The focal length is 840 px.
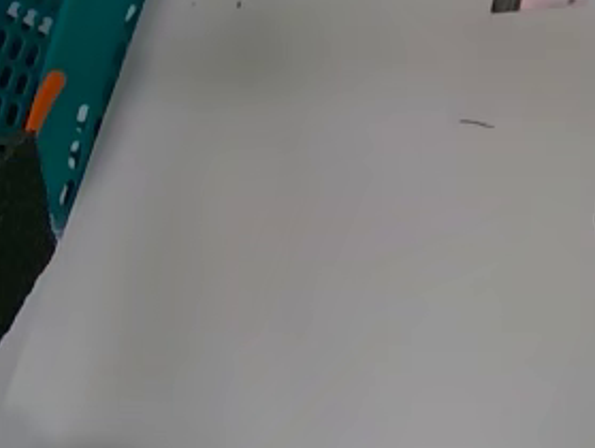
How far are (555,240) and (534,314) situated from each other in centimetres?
3.9

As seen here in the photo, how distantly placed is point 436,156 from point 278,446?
18.9 centimetres

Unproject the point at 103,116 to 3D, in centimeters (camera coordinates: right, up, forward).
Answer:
(-16.3, 9.2, 72.3)

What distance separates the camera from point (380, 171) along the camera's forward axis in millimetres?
499

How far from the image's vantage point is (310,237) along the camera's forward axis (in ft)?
1.717

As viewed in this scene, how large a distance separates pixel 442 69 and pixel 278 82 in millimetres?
137

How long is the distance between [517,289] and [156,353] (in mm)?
271

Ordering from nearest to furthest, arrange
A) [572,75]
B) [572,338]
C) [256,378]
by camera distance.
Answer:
[572,338]
[572,75]
[256,378]

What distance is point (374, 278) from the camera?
0.480 meters

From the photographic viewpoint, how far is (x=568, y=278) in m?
0.400

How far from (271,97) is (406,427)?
0.833 feet

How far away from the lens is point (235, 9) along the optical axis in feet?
2.117

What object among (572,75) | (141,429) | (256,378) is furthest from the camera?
(141,429)

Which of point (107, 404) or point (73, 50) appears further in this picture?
point (73, 50)

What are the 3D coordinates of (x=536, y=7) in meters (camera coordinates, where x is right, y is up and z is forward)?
(0.135, 0.123, 0.457)

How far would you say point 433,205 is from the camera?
46.6cm

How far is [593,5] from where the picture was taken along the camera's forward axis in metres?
0.432

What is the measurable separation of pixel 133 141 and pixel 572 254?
0.393 meters

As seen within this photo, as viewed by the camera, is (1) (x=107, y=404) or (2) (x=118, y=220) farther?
(2) (x=118, y=220)

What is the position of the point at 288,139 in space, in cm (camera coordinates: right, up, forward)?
(-0.5, 5.7, 56.1)

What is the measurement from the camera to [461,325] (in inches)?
17.05

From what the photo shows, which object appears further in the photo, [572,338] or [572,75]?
[572,75]

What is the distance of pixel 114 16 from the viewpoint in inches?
28.27
